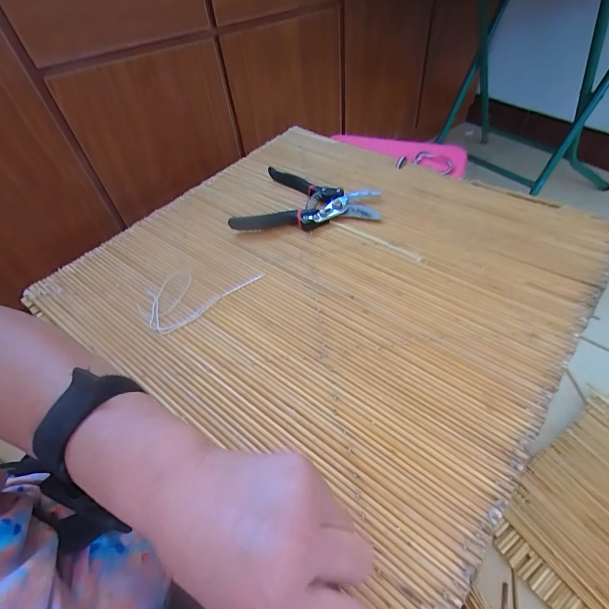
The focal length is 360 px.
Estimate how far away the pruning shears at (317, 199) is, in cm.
50.4
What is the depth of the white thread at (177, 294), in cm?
42.2
